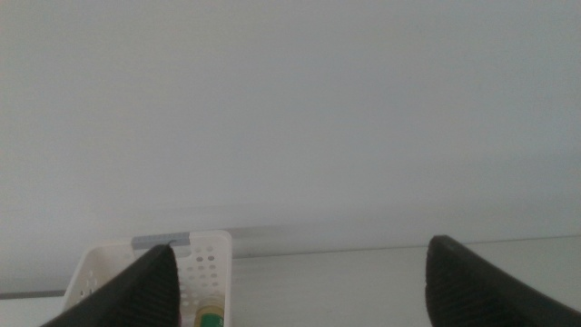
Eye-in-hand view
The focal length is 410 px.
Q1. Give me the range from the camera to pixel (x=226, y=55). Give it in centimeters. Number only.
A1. 49.7

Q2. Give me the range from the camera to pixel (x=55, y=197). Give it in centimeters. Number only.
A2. 60.7

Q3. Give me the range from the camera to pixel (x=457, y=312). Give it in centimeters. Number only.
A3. 10.0

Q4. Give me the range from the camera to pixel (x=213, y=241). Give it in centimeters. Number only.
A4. 53.5

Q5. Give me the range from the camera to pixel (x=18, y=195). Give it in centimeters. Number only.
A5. 60.0

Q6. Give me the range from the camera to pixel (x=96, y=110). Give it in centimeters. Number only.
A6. 52.8

